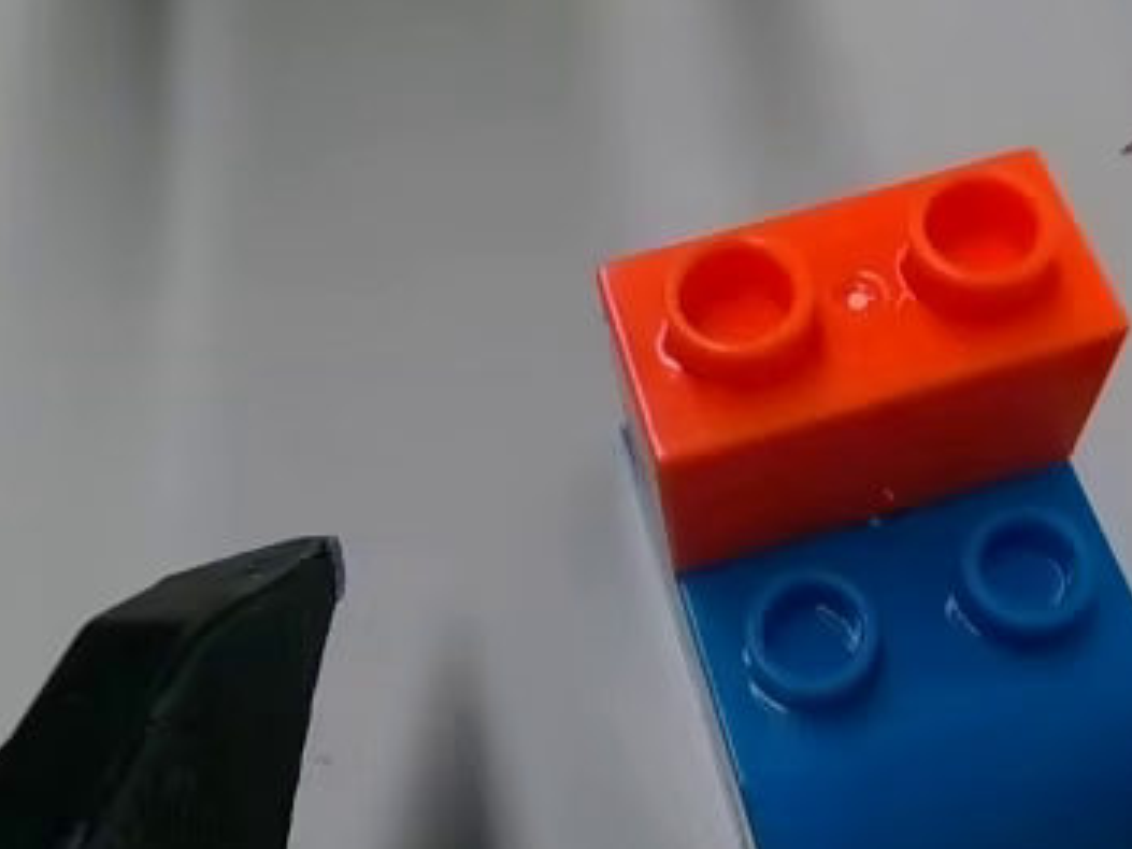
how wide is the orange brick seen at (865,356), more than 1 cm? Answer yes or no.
yes
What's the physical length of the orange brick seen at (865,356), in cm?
I'd say 3.5 cm.
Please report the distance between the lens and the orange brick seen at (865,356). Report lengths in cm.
8.9 cm, roughly.
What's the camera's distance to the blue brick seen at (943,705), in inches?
Around 3.7 in.
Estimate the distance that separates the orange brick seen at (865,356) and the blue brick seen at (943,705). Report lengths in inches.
It's about 1.0 in.
